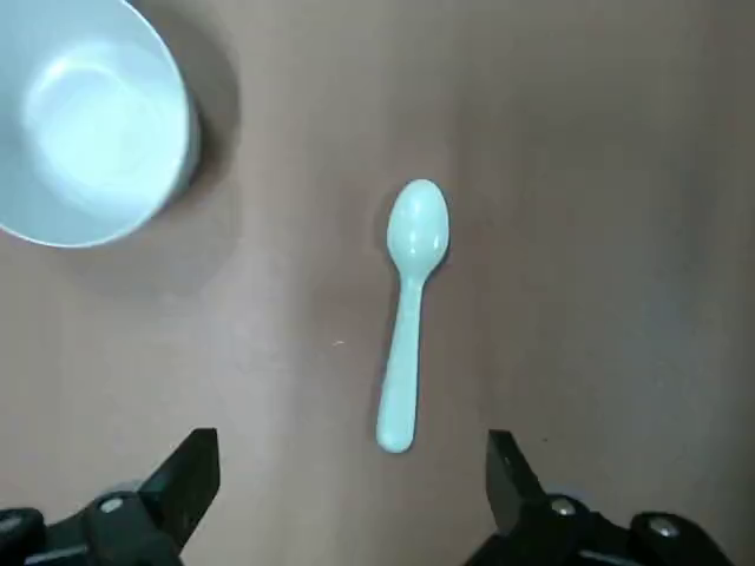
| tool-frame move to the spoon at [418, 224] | 0.029 m right, 0.074 m up and 0.120 m forward |
